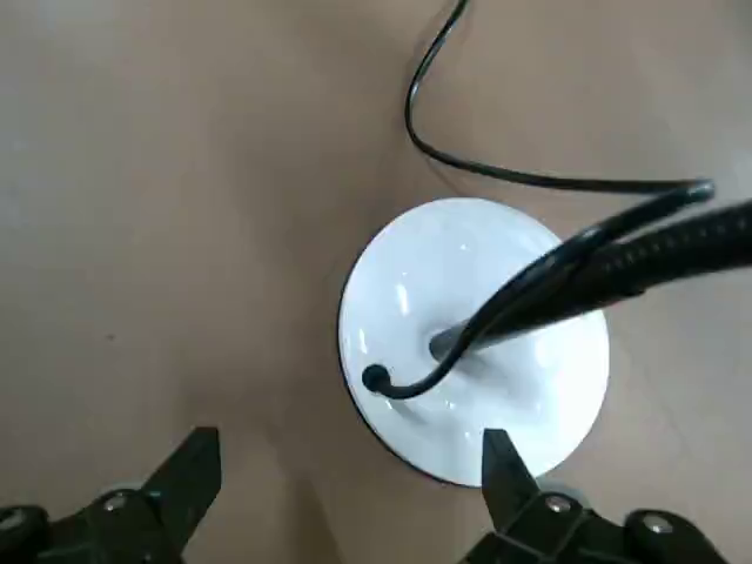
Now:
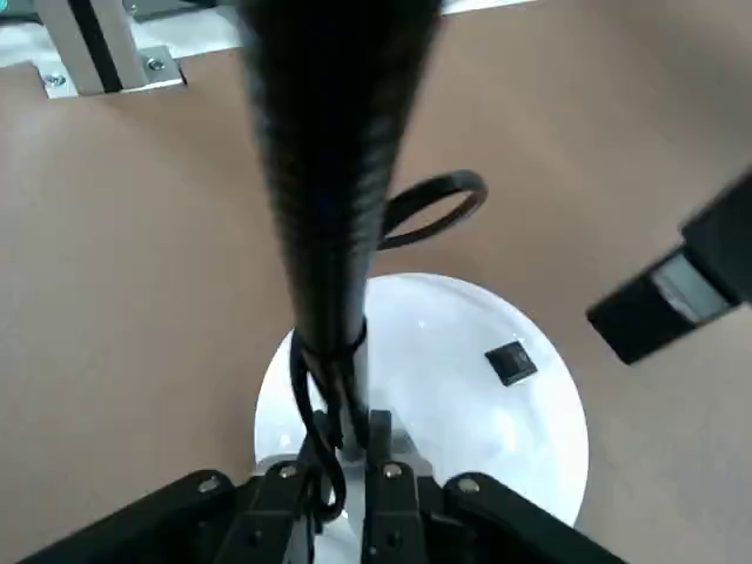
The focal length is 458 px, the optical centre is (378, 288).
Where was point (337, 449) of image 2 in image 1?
moved
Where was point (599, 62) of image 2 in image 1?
out of view
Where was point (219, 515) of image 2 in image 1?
on the gripper
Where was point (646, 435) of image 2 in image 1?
[690, 347]
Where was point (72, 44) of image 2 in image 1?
out of view
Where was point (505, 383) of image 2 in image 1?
hidden
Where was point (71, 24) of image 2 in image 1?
out of view
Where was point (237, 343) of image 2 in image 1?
[358, 237]
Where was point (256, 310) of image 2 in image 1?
[373, 206]
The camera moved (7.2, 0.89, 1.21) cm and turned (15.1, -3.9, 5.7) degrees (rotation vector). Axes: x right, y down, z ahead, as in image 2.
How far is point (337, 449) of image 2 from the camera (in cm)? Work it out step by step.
Match in image 1: it moved, so can't triangulate
Depth: about 13.4 cm
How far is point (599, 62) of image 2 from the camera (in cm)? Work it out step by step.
Match in image 1: out of view, so can't triangulate
Depth: about 39.0 cm
